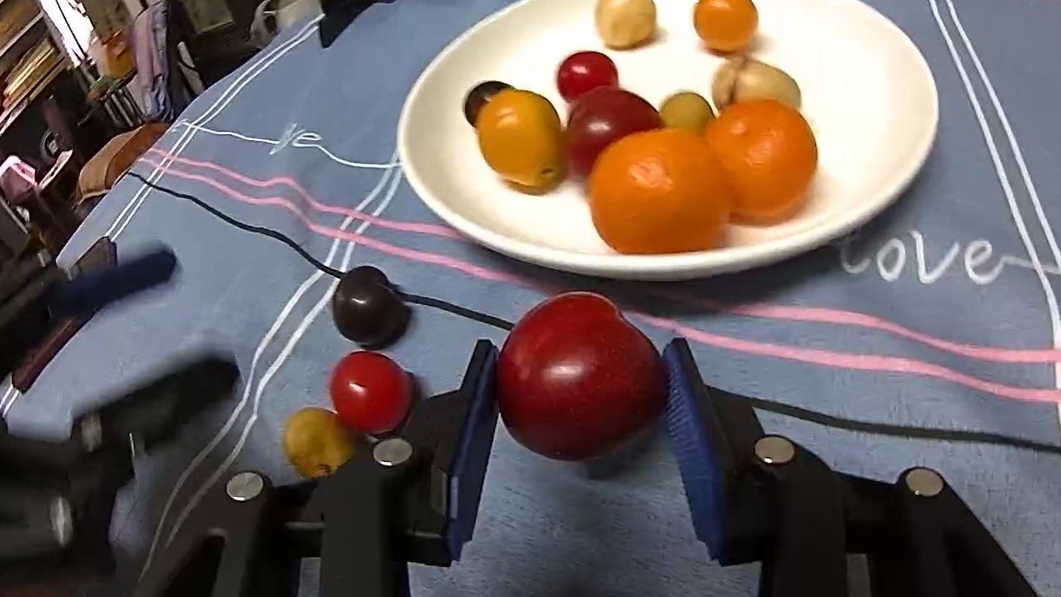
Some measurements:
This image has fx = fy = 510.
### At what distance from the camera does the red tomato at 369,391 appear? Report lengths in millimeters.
150 millimeters

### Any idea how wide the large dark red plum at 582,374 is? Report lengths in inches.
1.5 inches

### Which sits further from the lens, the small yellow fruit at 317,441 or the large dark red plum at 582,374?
The small yellow fruit

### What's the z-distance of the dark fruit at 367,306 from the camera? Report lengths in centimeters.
18.0 centimeters

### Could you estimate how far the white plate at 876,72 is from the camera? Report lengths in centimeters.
21.6 centimeters

